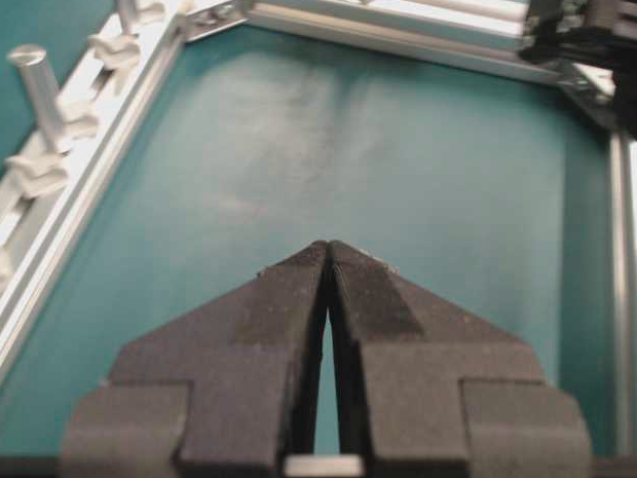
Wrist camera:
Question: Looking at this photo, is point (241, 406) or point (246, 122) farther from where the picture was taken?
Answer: point (246, 122)

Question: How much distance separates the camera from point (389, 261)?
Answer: 29.5 centimeters

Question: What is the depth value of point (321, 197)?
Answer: 31.1 centimeters

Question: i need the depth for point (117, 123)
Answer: 30.0 centimeters

